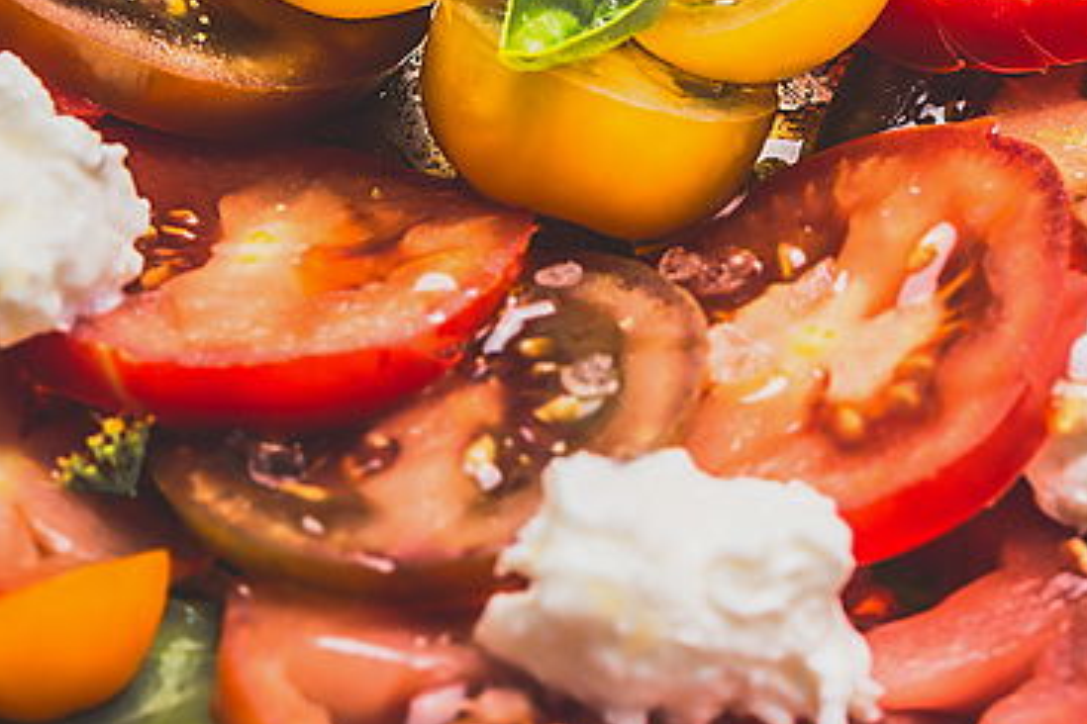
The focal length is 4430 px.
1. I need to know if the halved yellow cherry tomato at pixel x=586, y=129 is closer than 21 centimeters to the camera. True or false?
False.
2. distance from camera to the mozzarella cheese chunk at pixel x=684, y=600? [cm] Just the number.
40
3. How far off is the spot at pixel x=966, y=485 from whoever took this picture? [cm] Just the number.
41
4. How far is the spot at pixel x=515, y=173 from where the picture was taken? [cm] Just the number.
44
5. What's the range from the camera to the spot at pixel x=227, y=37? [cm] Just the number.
44
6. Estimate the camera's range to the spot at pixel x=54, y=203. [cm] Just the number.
42
